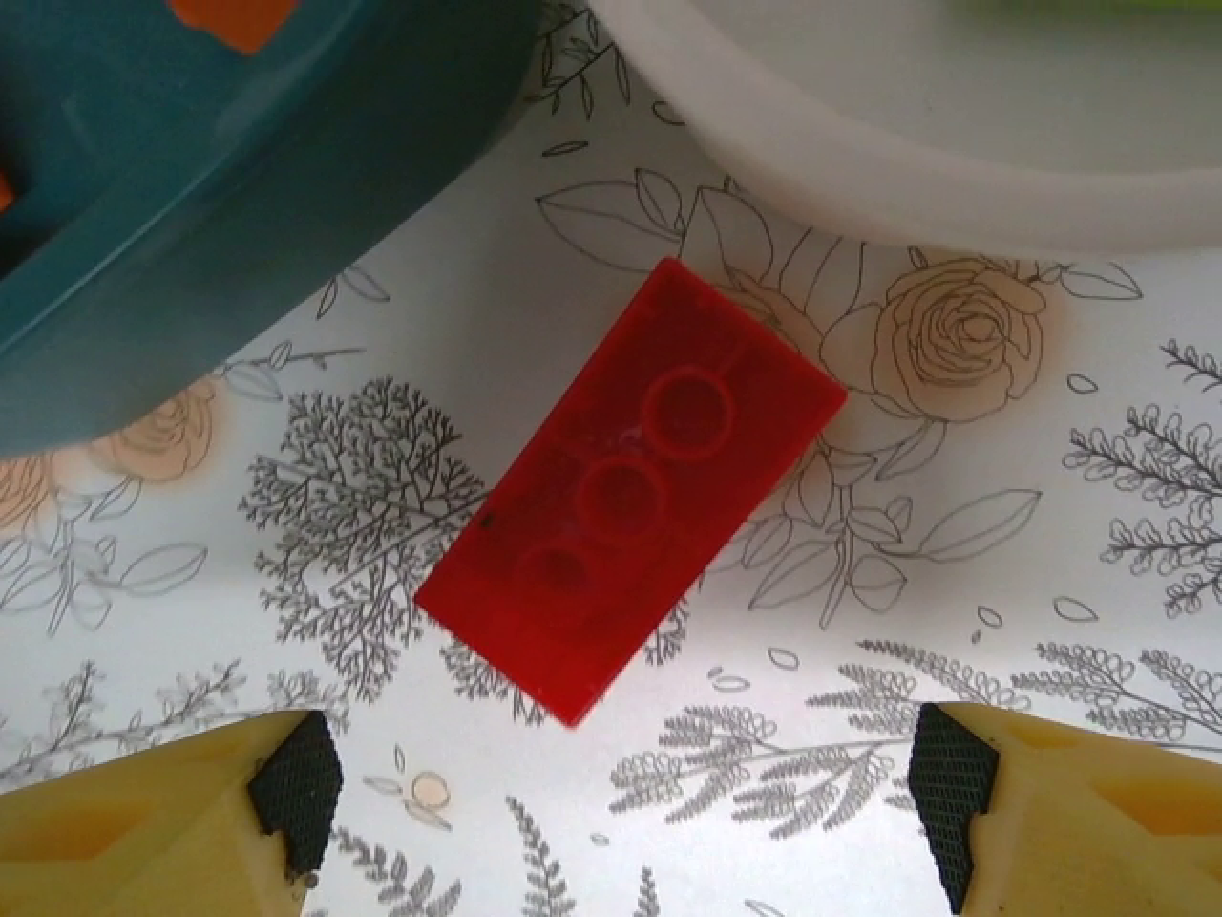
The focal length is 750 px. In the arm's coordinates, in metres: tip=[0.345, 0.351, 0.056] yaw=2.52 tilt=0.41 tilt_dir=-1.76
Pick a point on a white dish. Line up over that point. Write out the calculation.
White dish: pixel (917, 115)
Spot straight below the gripper: (663, 643)
Offset right in the picture ≈ 0.041 m
Offset up in the picture ≈ 0.085 m
Picture right, in the arm's axes = (cos(yaw), sin(yaw)) = (cos(2.52), sin(2.52)) = (-0.813, 0.582)
Picture up, in the arm's axes = (-sin(yaw), cos(yaw)) = (-0.582, -0.813)
Move = offset right · picture right + offset up · picture up = 0.041 · (-0.813, 0.582) + 0.085 · (-0.582, -0.813) = (-0.083, -0.045) m
New position = tip + move = (0.345, 0.351) + (-0.083, -0.045) = (0.262, 0.306) m
Distance to move = √((-0.083)² + (-0.045)²) = 0.094 m
Lined up to begin with (within 0.02 m)? 0.094 ≥ 0.02, so no
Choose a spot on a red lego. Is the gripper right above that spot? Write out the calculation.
Red lego: pixel (631, 490)
Spot straight below the gripper: (663, 643)
Offset right in the picture ≈ -0.002 m
Offset up in the picture ≈ 0.030 m
Picture right, in the arm's axes = (cos(yaw), sin(yaw)) = (cos(2.52), sin(2.52)) = (-0.813, 0.582)
Picture up, in the arm's axes = (-sin(yaw), cos(yaw)) = (-0.582, -0.813)
Move = offset right · picture right + offset up · picture up = -0.002 · (-0.813, 0.582) + 0.030 · (-0.582, -0.813) = (-0.016, -0.026) m
New position = tip + move = (0.345, 0.351) + (-0.016, -0.026) = (0.329, 0.325) m
Distance to move = √((-0.016)² + (-0.026)²) = 0.031 m
Lined up (within 0.02 m)? 0.031 ≥ 0.02, so no
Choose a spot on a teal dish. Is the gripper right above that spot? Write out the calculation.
Teal dish: pixel (191, 172)
Spot straight below the gripper: (663, 643)
Offset right in the picture ≈ -0.033 m
Offset up in the picture ≈ 0.063 m
Picture right, in the arm's axes = (cos(yaw), sin(yaw)) = (cos(2.52), sin(2.52)) = (-0.813, 0.582)
Picture up, in the arm's axes = (-sin(yaw), cos(yaw)) = (-0.582, -0.813)
Move = offset right · picture right + offset up · picture up = -0.033 · (-0.813, 0.582) + 0.063 · (-0.582, -0.813) = (-0.010, -0.070) m
New position = tip + move = (0.345, 0.351) + (-0.010, -0.070) = (0.335, 0.281) m
Distance to move = √((-0.010)² + (-0.070)²) = 0.071 m
Lined up (within 0.02 m)? 0.071 ≥ 0.02, so no
